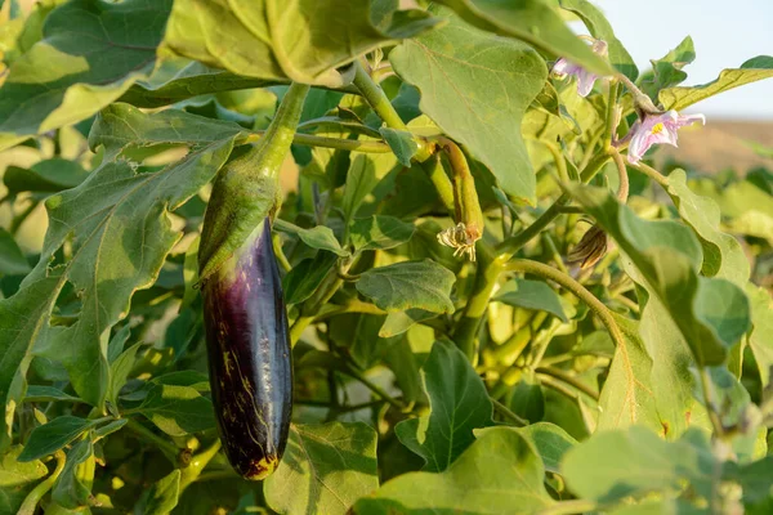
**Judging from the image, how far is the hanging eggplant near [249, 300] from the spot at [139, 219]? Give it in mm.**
about 80 millimeters

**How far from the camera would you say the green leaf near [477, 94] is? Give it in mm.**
about 761 millimeters

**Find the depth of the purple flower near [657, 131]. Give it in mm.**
about 885 millimeters

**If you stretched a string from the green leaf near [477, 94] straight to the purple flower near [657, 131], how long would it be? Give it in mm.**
about 174 millimeters

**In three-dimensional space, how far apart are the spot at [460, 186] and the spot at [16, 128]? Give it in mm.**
about 273 millimeters

